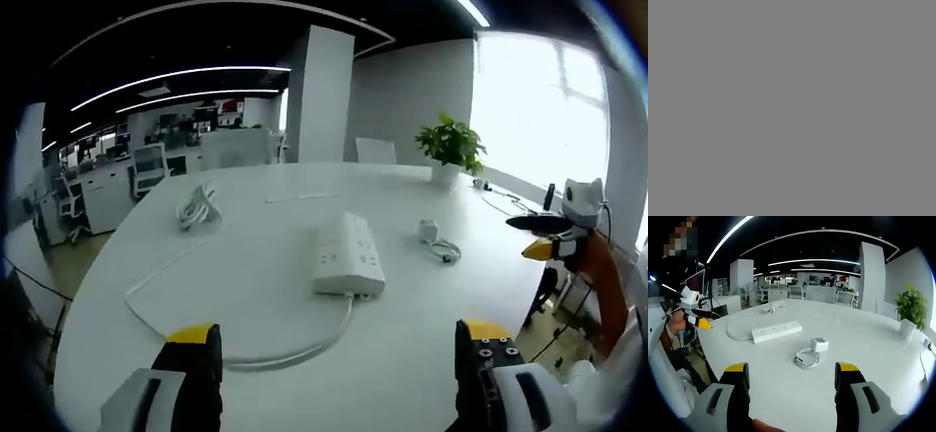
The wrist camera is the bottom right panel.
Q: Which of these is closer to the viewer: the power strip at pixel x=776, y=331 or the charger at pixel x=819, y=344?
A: the charger
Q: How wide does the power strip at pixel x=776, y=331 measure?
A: 2.0 in
